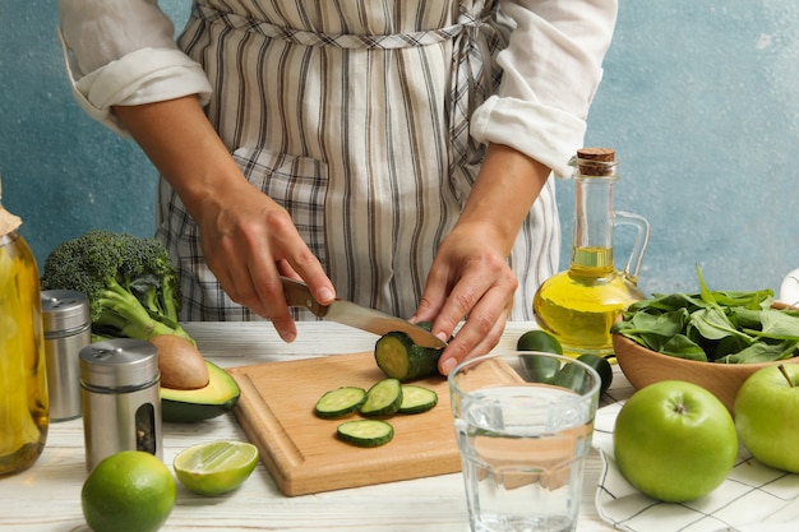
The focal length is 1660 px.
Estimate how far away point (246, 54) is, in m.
1.500
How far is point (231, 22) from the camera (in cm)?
150.7
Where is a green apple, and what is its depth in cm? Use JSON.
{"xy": [674, 442], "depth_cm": 106.8}
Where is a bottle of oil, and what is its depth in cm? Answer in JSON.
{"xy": [591, 263], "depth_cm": 130.3}
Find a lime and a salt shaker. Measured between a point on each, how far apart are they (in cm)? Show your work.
Lime: at (216, 466), depth ~ 110.5 cm
Salt shaker: at (120, 398), depth ~ 110.7 cm
Difference across the image ~ 7.8 cm
Depth difference = 110.7 - 110.5 = 0.2 cm
Straight-line distance = sqrt(difference across the image**2 + depth difference**2) = sqrt(7.8**2 + 0.2**2) = 7.8 cm
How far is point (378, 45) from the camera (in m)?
1.480
